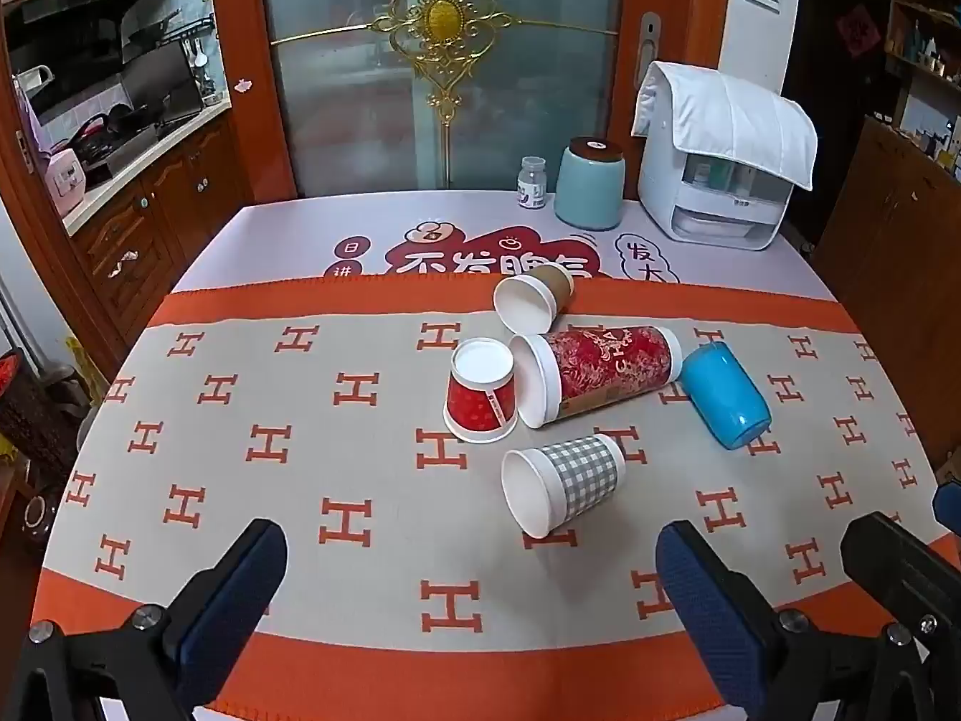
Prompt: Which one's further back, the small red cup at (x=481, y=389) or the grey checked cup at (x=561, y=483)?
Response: the small red cup

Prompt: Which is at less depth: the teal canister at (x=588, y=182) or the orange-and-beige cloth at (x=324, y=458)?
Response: the orange-and-beige cloth

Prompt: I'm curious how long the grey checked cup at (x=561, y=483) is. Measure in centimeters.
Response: 10.2 cm

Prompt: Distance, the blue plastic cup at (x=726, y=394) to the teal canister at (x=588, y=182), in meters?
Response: 0.397 m

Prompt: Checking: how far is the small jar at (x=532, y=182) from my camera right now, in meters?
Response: 0.665 m

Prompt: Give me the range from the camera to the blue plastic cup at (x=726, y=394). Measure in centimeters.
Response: 38.2 cm

